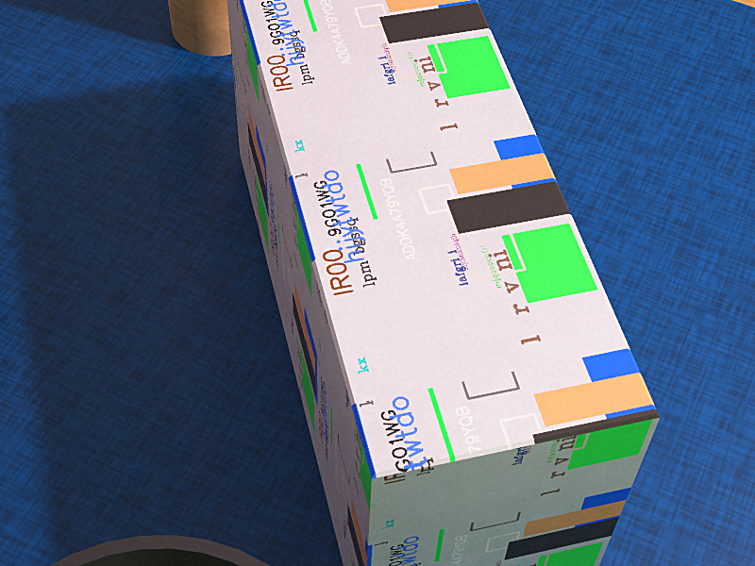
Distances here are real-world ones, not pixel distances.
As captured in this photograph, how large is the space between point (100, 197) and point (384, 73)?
137 mm

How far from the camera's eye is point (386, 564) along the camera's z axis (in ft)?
0.994

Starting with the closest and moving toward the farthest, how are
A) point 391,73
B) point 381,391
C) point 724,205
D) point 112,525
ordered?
point 381,391
point 391,73
point 112,525
point 724,205

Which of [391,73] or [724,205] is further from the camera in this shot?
[724,205]

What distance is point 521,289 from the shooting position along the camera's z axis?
29.4 cm

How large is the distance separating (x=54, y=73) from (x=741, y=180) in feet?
0.813

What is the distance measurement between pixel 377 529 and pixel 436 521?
14 millimetres

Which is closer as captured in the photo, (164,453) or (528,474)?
(528,474)

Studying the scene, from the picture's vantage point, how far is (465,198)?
310mm

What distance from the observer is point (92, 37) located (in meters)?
0.476

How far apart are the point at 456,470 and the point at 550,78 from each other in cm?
23.3

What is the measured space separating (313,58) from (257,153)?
0.052 meters

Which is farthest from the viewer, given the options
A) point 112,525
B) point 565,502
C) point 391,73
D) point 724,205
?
point 724,205

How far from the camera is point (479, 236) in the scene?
0.995 feet

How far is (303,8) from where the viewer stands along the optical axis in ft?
1.143

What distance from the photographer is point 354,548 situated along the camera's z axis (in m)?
0.320

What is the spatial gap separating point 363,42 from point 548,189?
6.8 centimetres

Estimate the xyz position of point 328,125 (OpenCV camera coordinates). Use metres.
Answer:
(-0.012, -0.040, 0.323)

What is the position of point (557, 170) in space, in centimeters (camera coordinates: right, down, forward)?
(6.2, -3.9, 44.3)

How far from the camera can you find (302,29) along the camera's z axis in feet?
1.127

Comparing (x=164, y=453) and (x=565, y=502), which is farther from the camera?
(x=164, y=453)

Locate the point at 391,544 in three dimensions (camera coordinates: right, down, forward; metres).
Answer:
(0.003, 0.060, 0.295)

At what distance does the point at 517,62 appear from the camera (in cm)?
47.4
